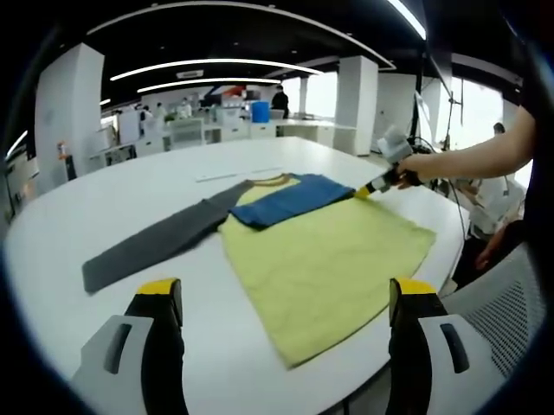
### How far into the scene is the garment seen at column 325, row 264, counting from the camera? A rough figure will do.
25 cm

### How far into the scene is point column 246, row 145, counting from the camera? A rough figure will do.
94 cm

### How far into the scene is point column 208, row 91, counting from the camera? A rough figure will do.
531 cm

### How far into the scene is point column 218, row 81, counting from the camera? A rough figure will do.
530 cm

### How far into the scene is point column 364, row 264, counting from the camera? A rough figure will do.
25 cm

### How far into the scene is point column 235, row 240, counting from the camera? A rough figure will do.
28 cm

